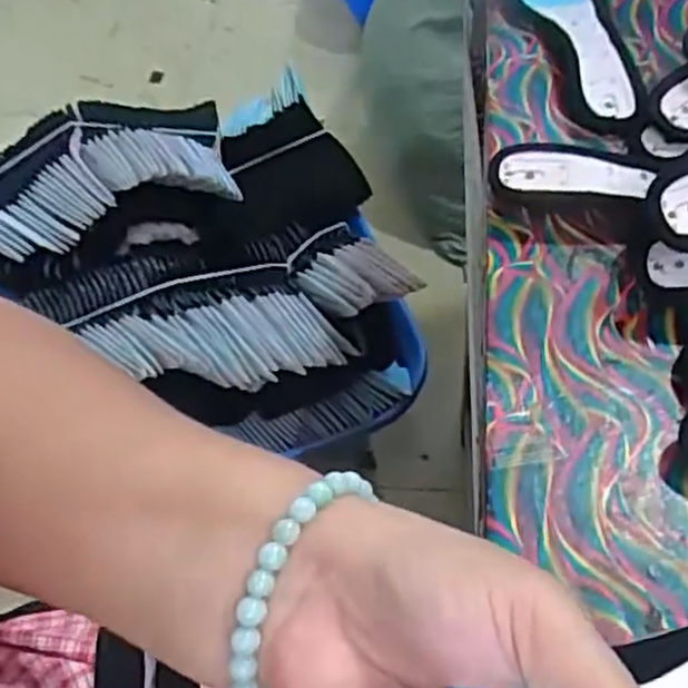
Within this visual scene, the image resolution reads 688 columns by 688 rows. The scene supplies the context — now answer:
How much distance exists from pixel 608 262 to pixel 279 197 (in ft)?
2.688

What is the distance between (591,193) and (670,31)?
231 millimetres

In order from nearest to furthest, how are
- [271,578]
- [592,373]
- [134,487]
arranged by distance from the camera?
[271,578] → [134,487] → [592,373]

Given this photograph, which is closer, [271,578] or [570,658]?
[570,658]

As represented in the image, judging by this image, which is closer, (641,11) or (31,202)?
(641,11)

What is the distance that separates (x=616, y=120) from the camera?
19.40 inches

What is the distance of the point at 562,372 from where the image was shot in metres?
0.378

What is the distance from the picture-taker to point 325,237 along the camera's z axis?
1.020 metres

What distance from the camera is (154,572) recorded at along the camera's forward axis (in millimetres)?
237

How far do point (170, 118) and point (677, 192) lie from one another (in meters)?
0.928

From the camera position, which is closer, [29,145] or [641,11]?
[641,11]

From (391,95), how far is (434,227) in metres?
0.230

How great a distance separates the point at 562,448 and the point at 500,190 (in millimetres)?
165

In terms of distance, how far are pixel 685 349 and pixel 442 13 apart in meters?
1.067

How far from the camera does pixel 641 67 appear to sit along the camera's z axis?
0.536m

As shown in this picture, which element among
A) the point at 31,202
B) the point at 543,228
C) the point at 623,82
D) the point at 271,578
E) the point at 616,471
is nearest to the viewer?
the point at 271,578

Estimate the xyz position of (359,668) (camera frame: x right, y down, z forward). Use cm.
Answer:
(0.4, 8.1, 19.2)

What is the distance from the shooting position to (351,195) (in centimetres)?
118.5

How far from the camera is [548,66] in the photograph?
0.537 meters

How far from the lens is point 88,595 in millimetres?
255

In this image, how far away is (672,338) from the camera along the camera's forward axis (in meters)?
0.384

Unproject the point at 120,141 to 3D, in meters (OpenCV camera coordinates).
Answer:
(-0.274, -0.255, 1.053)

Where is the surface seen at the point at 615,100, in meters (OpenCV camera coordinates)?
(0.180, -0.161, 0.497)
